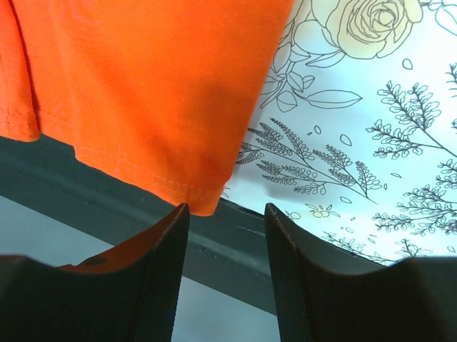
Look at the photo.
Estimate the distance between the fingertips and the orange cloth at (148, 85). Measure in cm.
Distance is 7.3 cm.
